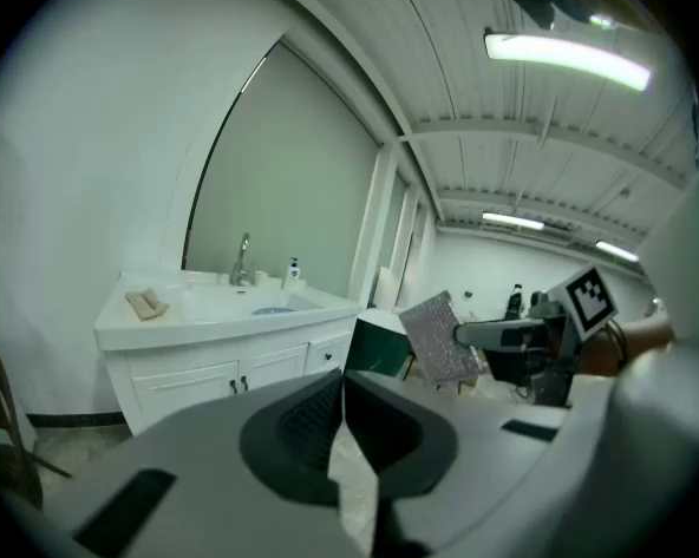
Say the depth of the spot at (276, 321). I need it in meters. -> 0.52
Compute the norm of the vector from the spot at (409, 264) to the spot at (274, 307). I need it in meters. -> 3.15
What depth does the camera see the spot at (456, 288) at, in meters? -> 4.35
Of the spot at (441, 190) and the spot at (274, 307), which sits deeper in the scene? -> spot at (441, 190)
Give the depth of the spot at (406, 214) relative to the camera. I need it in meters. -> 2.82
Need the camera-distance difference: the spot at (409, 264) minus the spot at (449, 341). I need it in meters. -> 3.37
